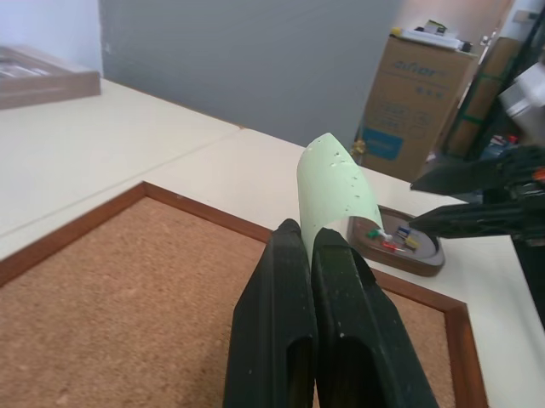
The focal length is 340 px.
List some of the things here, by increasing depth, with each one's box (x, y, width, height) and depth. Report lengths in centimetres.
- cork board: [0, 186, 463, 222]; 19.4 cm
- brown plastic tray: [348, 206, 97, 70]; 30.2 cm
- push pin: [404, 236, 16, 16]; 32.1 cm
- push pin: [396, 227, 14, 13]; 33.3 cm
- cardboard box: [0, 46, 100, 63]; 44.7 cm

